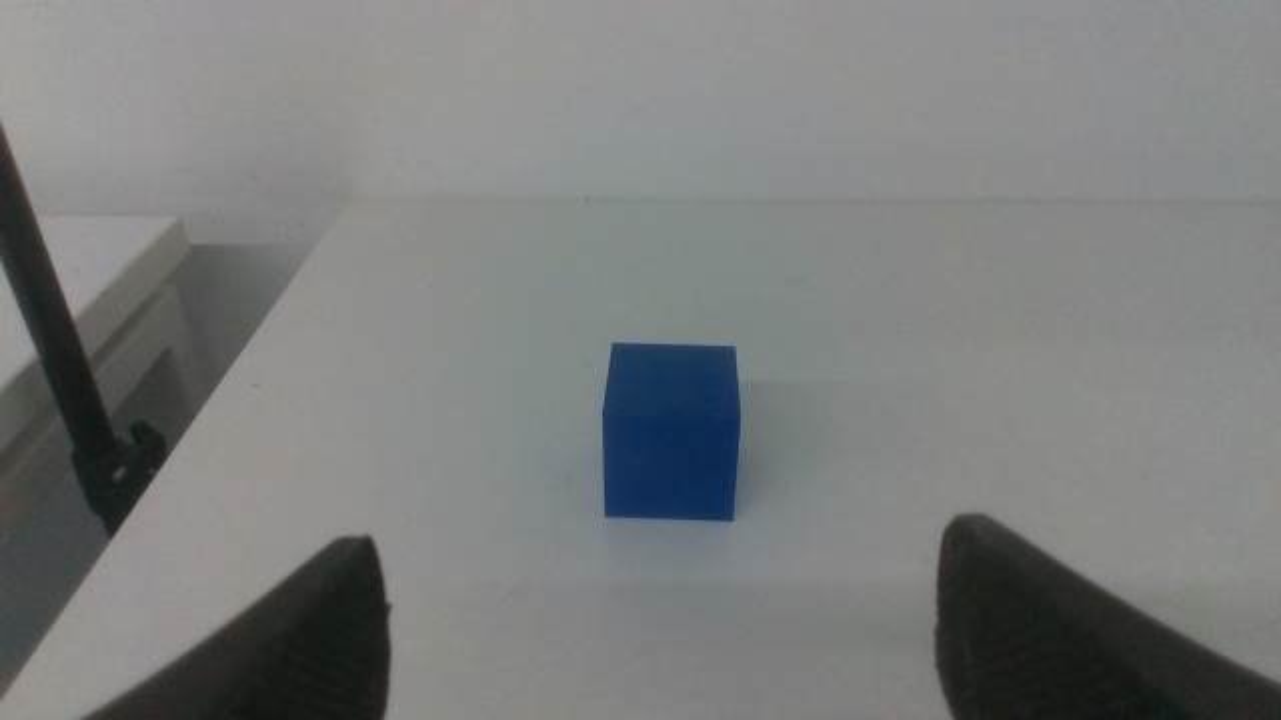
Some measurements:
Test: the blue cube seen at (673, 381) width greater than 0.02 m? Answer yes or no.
yes
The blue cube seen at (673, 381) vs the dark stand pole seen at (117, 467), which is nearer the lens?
The blue cube is closest.
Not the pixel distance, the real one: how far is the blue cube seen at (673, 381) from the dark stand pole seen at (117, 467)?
0.317 m or so.
